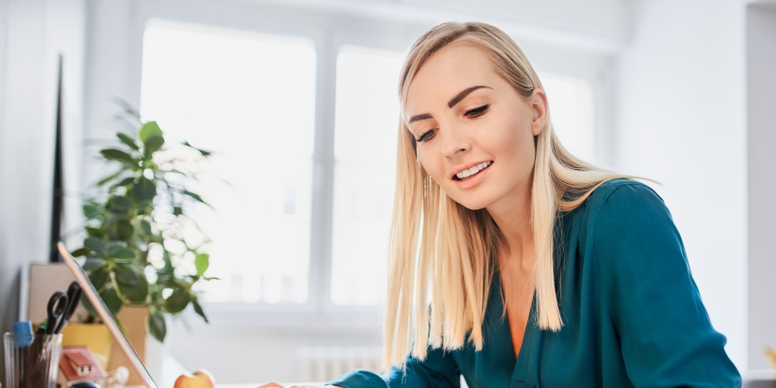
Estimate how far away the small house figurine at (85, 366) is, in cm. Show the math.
Opposite edges: (61, 371), (104, 371)
Real size across the view: about 8.1 cm
Apparent size = 104 - 61 = 43 px
Focal length: about 570 px
Depth = focal length * real size / apparent size = 570 * 8.1 / 43 = 107.4 cm
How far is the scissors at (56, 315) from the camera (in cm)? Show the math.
Opposite edges: (62, 290), (48, 334)
Real size across the view: about 6.9 cm
Apparent size = sqrt((62 - 48)^2 + (334 - 290)^2) = 46 px
Depth = focal length * real size / apparent size = 570 * 6.9 / 46 = 85.5 cm
